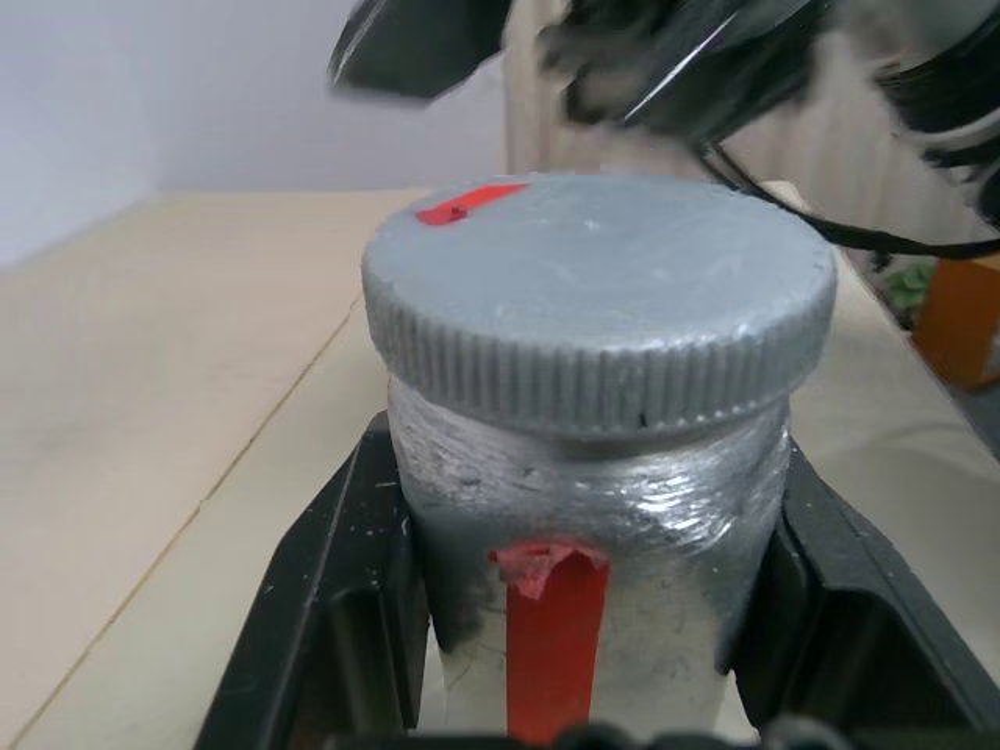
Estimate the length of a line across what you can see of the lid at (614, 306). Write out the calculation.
Actual size ≈ 4.4 cm
Edges: (367, 306), (832, 306)
Size in the image = 832 - 367 = 465 px
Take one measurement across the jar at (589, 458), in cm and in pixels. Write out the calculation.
Actual size ≈ 4.0 cm
Edges: (397, 458), (788, 458)
Size in the image = 788 - 397 = 391 px
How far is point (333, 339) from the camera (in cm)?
44.4
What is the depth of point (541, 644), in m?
0.064
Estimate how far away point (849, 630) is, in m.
0.060
